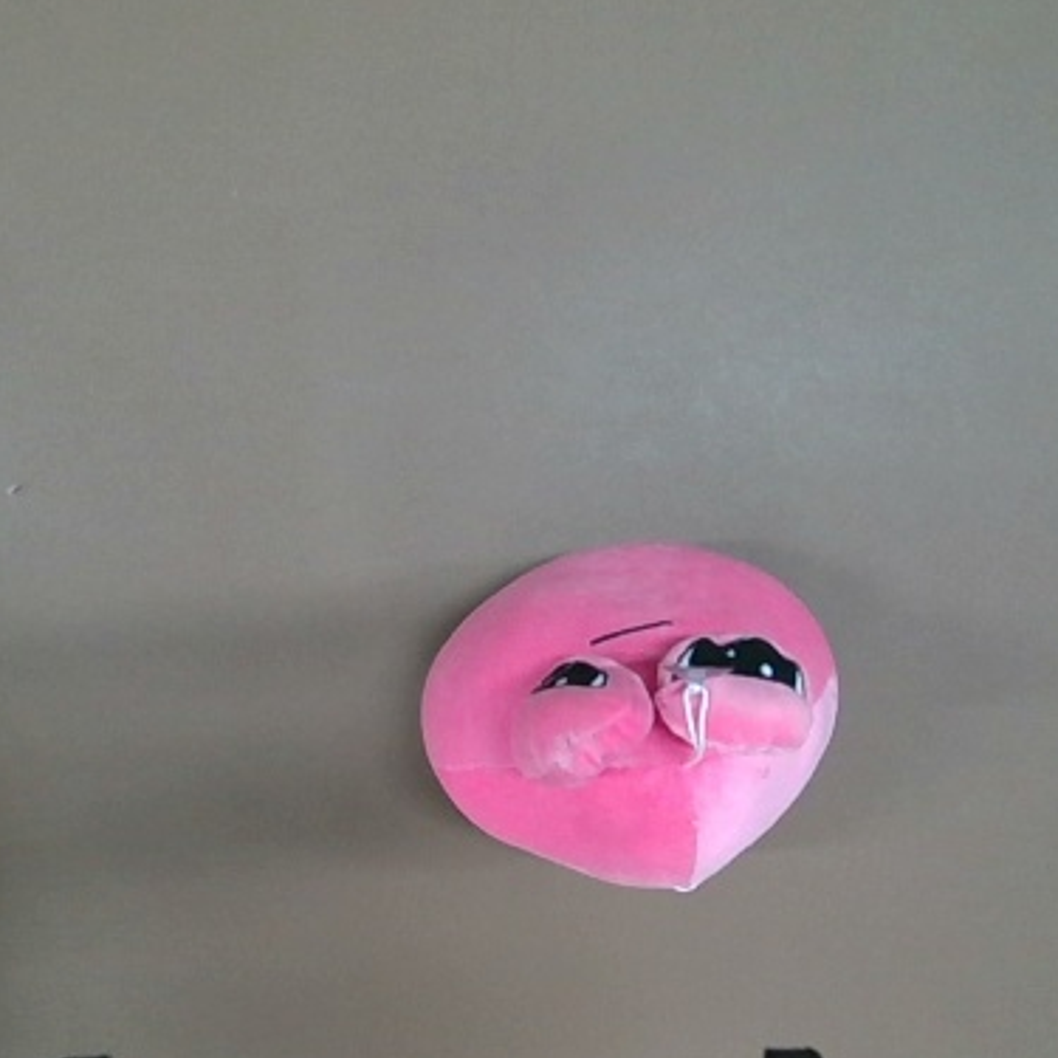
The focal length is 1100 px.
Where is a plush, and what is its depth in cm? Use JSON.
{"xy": [630, 709], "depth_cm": 38.1}
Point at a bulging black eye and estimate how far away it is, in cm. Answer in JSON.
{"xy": [574, 678], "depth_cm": 39.7}
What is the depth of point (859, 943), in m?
0.59
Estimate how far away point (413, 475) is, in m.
0.55
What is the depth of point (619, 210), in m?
0.53
